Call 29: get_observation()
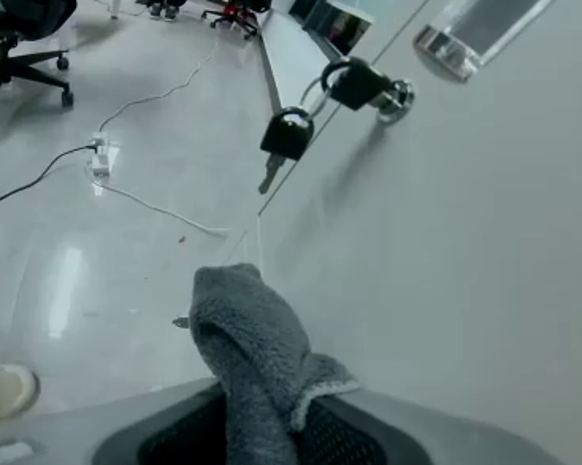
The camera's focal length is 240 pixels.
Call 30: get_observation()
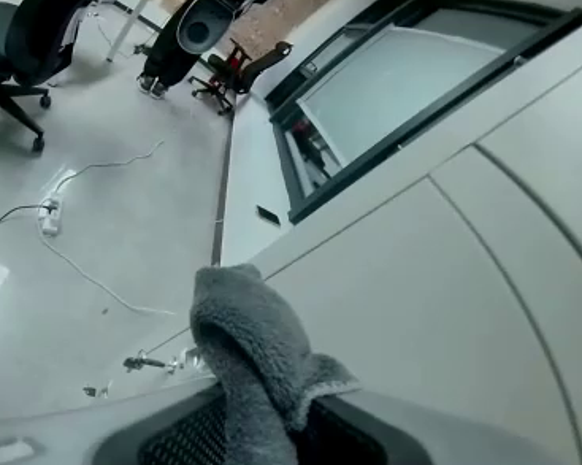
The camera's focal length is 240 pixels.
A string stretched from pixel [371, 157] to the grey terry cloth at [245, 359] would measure 48 inches.
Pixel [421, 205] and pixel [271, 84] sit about 138 inches from each other.
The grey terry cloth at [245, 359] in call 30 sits 3 inches from the camera.
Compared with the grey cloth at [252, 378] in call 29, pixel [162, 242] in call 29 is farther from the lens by 22 inches.
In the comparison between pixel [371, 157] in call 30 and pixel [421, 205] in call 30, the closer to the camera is pixel [421, 205] in call 30.
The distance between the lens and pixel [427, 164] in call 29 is 3 inches.
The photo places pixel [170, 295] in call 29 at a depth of 23 inches.
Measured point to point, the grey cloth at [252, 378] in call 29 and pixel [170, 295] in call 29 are 24 inches apart.
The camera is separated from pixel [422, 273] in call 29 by 3 inches.
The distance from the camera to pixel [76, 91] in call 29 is 30 inches.
